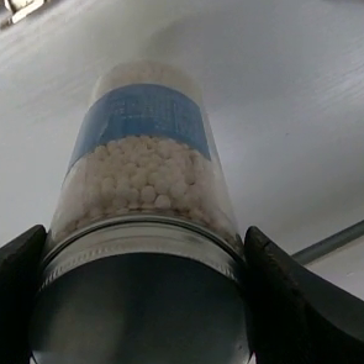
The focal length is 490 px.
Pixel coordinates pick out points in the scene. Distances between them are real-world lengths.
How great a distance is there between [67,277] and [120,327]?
0.055 feet

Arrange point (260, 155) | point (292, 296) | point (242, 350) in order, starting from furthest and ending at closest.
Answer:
point (260, 155) > point (242, 350) > point (292, 296)

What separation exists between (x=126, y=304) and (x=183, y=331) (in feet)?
0.048

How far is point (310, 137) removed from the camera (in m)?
0.341

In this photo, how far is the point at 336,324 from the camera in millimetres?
75

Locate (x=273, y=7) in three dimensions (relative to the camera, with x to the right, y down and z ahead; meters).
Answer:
(0.057, -0.109, 0.304)

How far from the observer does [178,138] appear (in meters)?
0.156

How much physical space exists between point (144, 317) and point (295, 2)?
255 millimetres

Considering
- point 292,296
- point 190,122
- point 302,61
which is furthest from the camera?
point 302,61

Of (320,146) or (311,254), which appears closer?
(320,146)

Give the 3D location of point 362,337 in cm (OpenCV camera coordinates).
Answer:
(2.4, 2.1, 6.6)

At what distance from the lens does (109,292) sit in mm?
107

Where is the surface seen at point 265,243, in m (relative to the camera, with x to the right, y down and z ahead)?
(0.022, 0.016, 0.126)

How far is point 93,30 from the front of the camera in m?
0.298

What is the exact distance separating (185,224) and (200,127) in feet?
0.233

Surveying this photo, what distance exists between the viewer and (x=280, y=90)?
12.83 inches

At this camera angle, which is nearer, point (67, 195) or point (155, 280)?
point (155, 280)

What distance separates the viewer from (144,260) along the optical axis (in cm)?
10.4

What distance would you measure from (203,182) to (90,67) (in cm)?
19.5

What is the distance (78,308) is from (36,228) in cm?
3.9

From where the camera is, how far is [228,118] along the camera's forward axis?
330 mm

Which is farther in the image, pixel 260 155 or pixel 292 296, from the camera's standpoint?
pixel 260 155

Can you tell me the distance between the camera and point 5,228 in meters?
0.346
